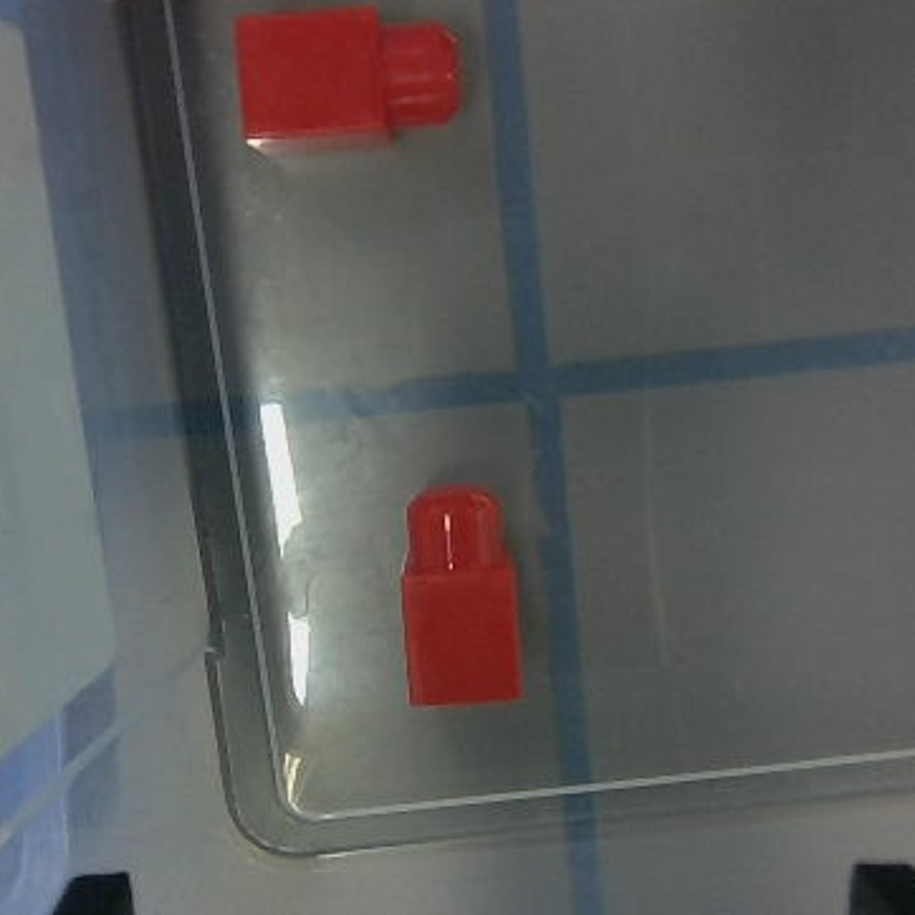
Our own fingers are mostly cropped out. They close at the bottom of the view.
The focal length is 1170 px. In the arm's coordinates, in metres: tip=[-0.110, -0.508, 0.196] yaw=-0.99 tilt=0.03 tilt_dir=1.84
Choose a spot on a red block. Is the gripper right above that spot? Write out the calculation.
Red block: pixel (463, 633)
Where the gripper would land: (461, 627)
Error right in the image ≈ 0.001 m
Error up in the image ≈ -0.002 m
Image right, in the arm's axes = (cos(yaw), sin(yaw)) = (cos(-0.99), sin(-0.99)) = (0.549, -0.836)
Image up, in the arm's axes = (-sin(yaw), cos(yaw)) = (0.836, 0.549)
Move = error right × image right + error up × image up = 0.001 × (0.549, -0.836) + (-0.002) × (0.836, 0.549) = (-0.001, -0.002) m
Goal = tip + move = (-0.110, -0.508) + (-0.001, -0.002) = (-0.111, -0.510) m
Length of the move = √((-0.001)² + (-0.002)²) = 0.002 m
Lined up (within 0.02 m)? 0.002 < 0.02, so yes
